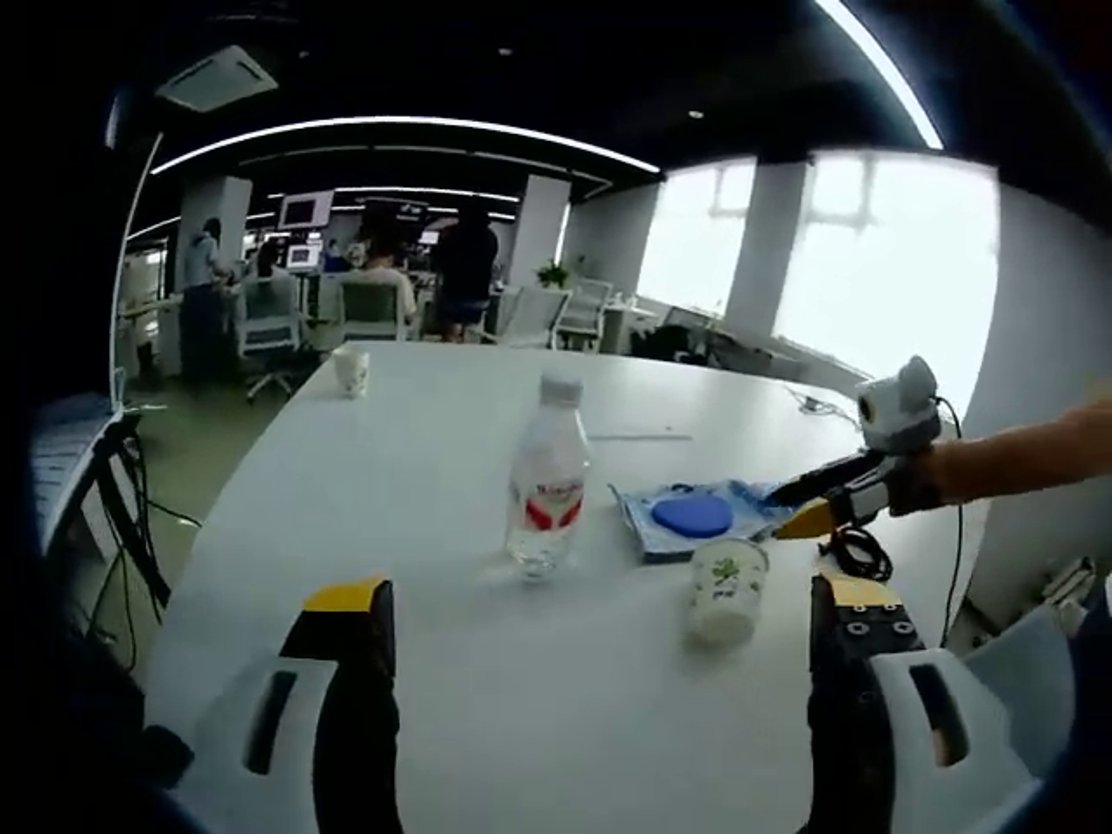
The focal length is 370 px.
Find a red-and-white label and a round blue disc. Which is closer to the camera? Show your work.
Red-and-white label: at (551, 508), depth ≈ 26.5 cm
Round blue disc: at (694, 515), depth ≈ 41.7 cm
Comparison: 26.5 < 41.7
Closer to the camera: red-and-white label
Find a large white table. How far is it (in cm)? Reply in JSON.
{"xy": [435, 435], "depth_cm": 50.0}
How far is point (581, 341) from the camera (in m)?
3.52
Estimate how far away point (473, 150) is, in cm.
372.2
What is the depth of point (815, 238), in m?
2.25
